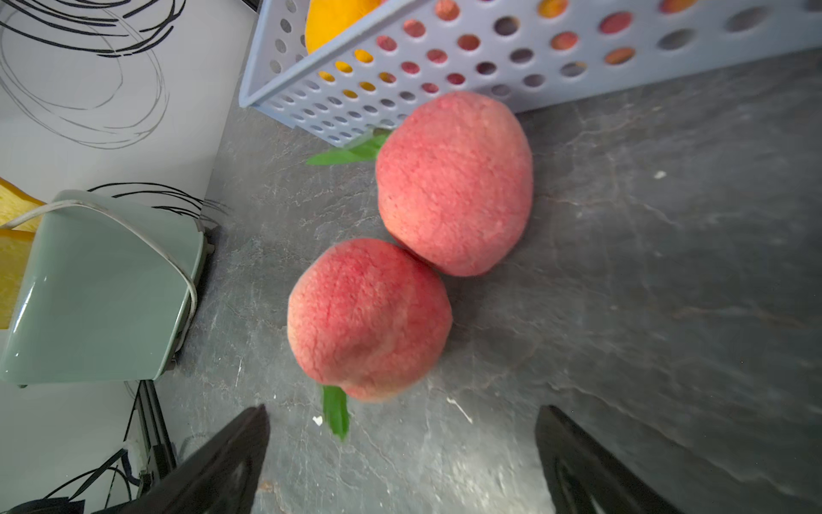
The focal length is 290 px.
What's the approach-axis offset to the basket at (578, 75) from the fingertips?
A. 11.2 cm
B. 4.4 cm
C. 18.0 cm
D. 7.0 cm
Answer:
D. 7.0 cm
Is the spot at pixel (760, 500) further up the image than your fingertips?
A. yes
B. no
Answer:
B. no
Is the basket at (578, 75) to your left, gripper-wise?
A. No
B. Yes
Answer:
A. No
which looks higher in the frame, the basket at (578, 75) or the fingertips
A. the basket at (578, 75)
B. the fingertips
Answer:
A. the basket at (578, 75)
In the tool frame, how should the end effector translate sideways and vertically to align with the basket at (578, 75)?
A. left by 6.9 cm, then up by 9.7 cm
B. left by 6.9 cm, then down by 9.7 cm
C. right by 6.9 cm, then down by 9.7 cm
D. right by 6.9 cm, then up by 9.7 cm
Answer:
D. right by 6.9 cm, then up by 9.7 cm
